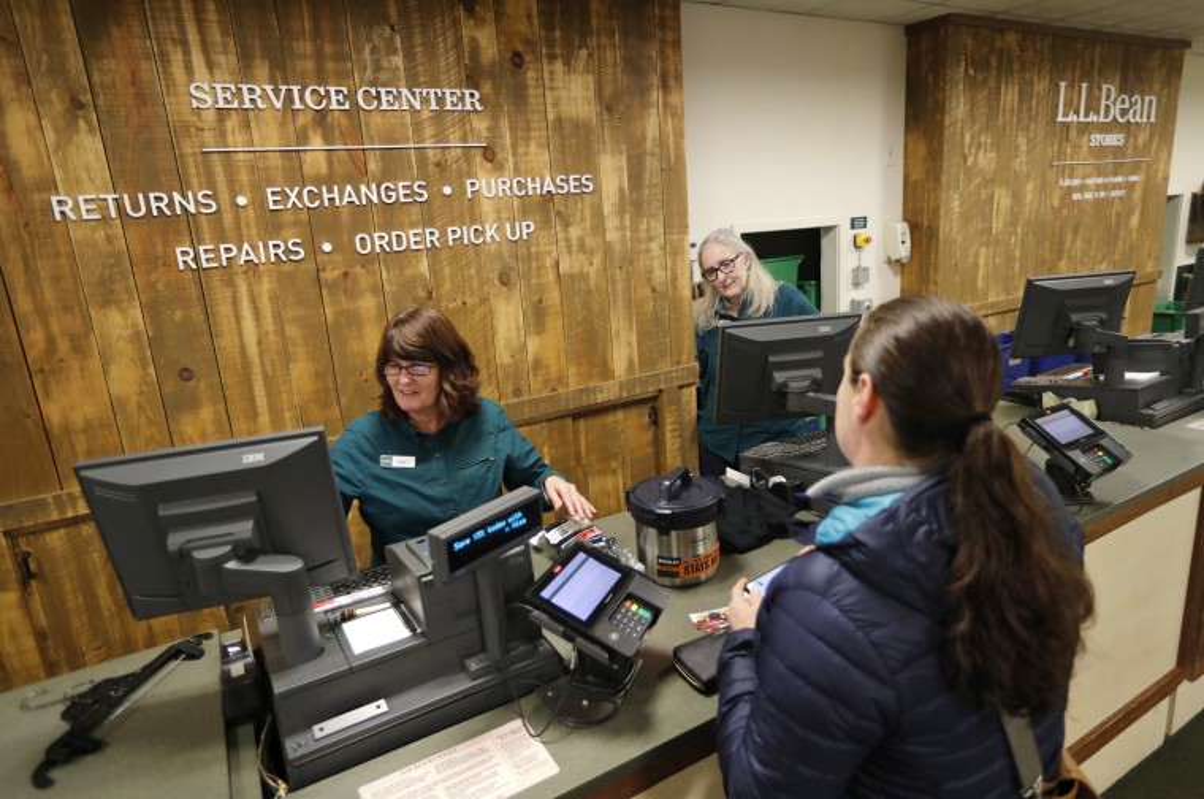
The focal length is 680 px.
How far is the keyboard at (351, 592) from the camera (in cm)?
149.2
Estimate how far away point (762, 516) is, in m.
1.867
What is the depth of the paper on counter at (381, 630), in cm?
129.9
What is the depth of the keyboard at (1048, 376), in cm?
300.0
